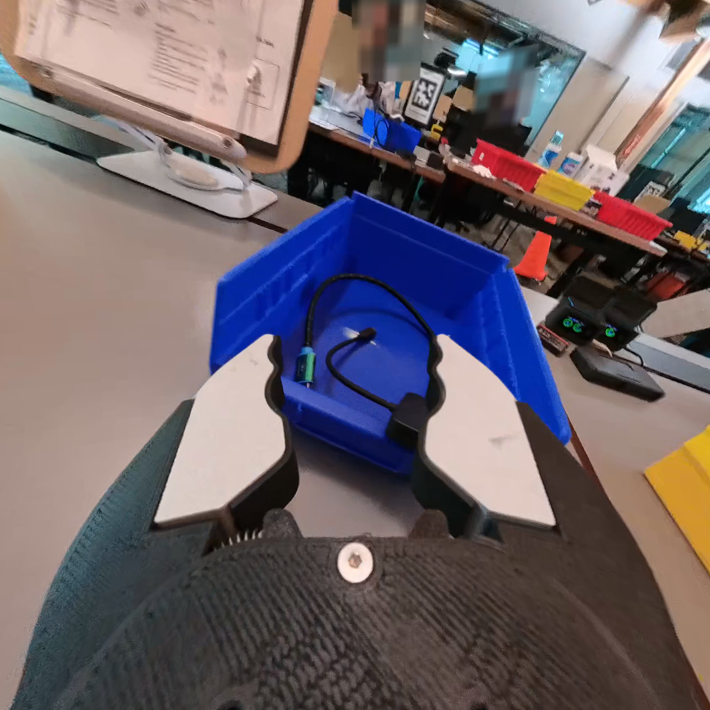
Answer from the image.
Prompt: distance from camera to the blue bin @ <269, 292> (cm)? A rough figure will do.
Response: 23 centimeters

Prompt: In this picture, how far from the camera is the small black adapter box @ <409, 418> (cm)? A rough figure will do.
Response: 18 centimeters

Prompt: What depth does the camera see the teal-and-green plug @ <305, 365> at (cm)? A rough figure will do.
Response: 25 centimeters

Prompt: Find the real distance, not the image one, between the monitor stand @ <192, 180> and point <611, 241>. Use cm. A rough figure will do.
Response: 201 centimeters

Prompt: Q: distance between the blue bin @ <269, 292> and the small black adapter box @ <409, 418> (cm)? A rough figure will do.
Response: 14 centimeters

